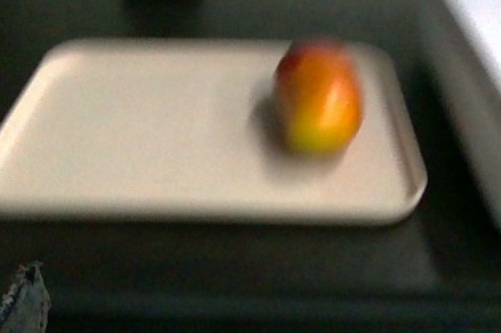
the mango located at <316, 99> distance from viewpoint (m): 0.438
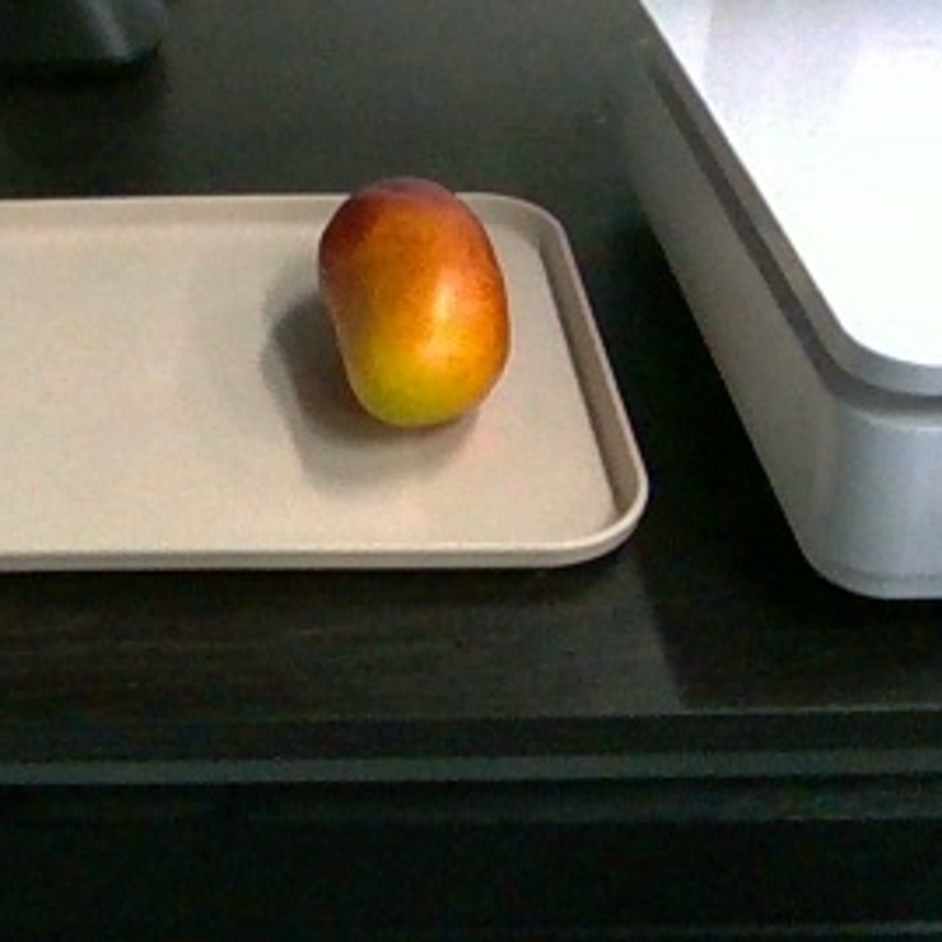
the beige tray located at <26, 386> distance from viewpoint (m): 0.492
